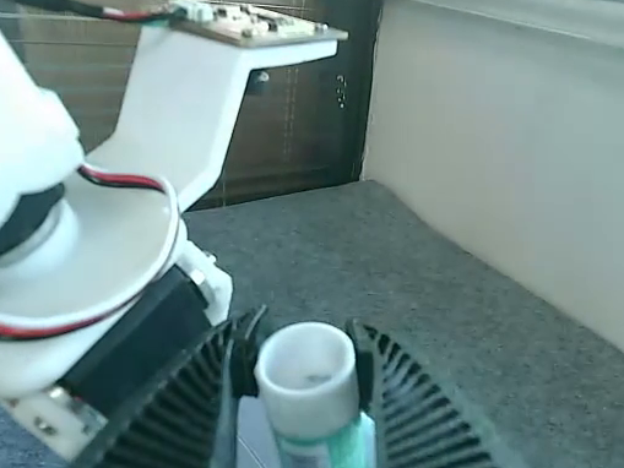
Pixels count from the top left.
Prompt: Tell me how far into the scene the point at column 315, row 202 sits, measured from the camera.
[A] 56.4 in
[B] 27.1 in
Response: B

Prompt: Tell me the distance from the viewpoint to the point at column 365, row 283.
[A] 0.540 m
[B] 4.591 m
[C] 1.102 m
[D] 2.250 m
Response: A

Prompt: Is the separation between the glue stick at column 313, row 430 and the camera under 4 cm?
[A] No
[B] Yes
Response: A

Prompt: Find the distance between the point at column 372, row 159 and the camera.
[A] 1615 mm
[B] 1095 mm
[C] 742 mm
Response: C

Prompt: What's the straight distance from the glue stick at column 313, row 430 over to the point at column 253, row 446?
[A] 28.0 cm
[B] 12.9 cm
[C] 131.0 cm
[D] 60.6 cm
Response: A

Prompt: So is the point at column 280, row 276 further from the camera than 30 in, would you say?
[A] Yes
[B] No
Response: B

